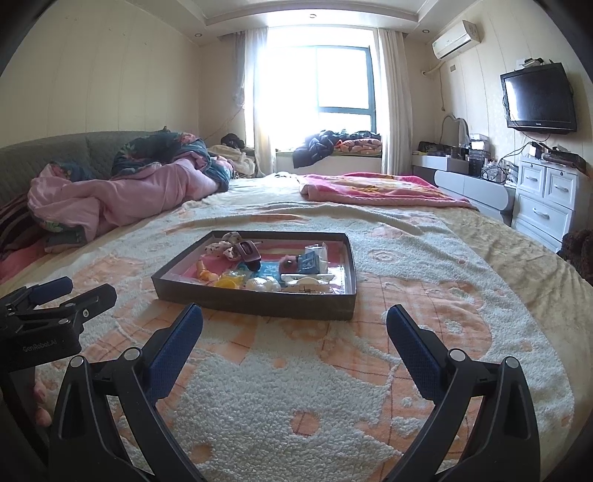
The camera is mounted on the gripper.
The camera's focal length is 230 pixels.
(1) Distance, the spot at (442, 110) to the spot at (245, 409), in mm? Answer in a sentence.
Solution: Measured point to point, the spot at (442, 110) and the spot at (245, 409) are 3360 mm apart.
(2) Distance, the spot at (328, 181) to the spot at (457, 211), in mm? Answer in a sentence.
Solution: Measured point to point, the spot at (328, 181) and the spot at (457, 211) are 781 mm apart.
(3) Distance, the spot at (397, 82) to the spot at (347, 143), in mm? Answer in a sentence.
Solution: Measured point to point, the spot at (397, 82) and the spot at (347, 143) are 1138 mm apart.
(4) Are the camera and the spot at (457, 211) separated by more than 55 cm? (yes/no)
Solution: yes
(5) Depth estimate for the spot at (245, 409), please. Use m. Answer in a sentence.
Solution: From the lens, the spot at (245, 409) is about 0.151 m away.
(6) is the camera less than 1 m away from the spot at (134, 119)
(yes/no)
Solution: no
